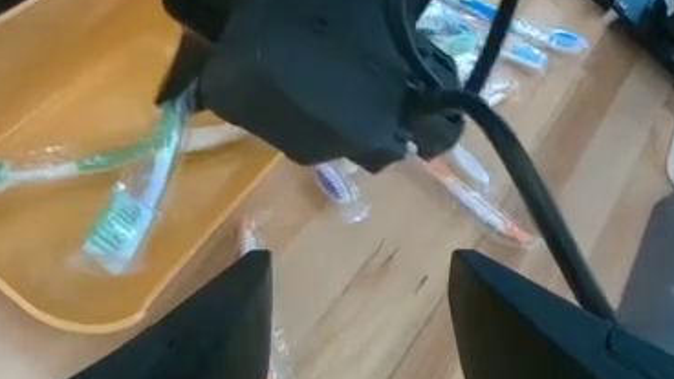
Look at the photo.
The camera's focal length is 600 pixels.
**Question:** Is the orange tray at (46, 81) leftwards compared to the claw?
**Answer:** yes

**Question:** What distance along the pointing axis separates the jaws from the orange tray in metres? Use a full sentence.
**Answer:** The fingertips would come level with the orange tray after a forward move of 0.234 metres.

